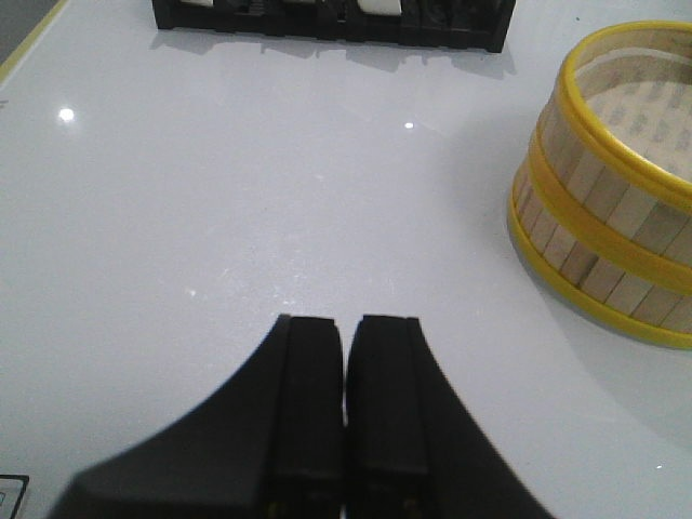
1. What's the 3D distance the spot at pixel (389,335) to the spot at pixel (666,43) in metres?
0.383 meters
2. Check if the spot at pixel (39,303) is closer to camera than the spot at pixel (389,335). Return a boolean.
False
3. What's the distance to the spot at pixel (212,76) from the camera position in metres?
0.564 meters
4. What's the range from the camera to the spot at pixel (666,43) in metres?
0.381 meters
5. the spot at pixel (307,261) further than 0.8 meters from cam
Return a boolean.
False
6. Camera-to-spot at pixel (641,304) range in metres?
0.352 meters
